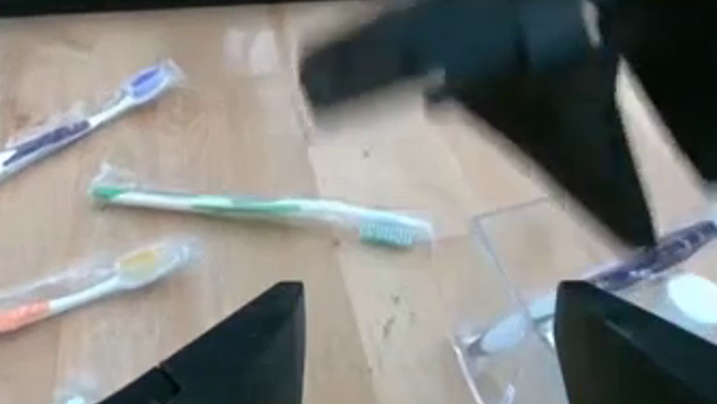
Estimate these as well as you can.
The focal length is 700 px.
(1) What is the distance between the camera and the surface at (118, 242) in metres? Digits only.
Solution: 0.374
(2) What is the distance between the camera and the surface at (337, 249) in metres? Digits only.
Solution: 0.380
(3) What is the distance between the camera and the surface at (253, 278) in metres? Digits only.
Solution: 0.361
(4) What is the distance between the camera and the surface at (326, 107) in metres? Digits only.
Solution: 0.169
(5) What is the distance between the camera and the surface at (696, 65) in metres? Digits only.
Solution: 0.215
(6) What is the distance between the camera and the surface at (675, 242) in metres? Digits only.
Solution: 0.261
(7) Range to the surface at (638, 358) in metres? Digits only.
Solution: 0.080
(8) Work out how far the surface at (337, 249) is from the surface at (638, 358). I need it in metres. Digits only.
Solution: 0.304
